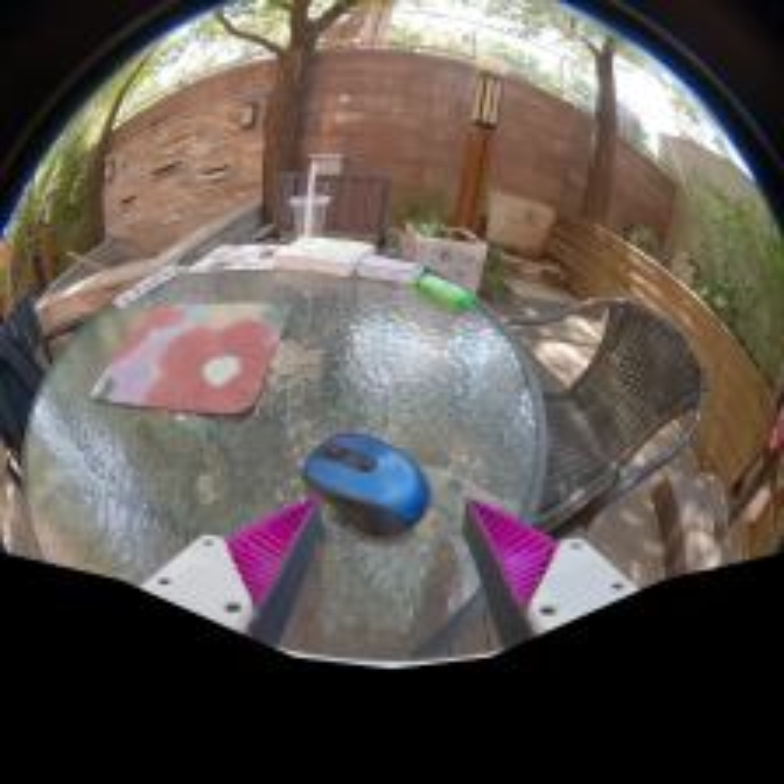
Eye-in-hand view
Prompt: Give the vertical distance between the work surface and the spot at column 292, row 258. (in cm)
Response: Its height is 2.1 cm.

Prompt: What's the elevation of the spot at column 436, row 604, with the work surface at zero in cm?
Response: It's 0.0 cm up.

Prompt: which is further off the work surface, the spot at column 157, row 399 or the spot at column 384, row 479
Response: It's the spot at column 384, row 479.

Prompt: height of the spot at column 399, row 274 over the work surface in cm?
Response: Its height is 1.6 cm.

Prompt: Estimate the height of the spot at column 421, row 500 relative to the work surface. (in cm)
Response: It's 2.6 cm up.

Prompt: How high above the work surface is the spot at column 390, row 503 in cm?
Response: It's 3.0 cm up.

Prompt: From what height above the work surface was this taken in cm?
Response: The camera is at 20.7 cm.

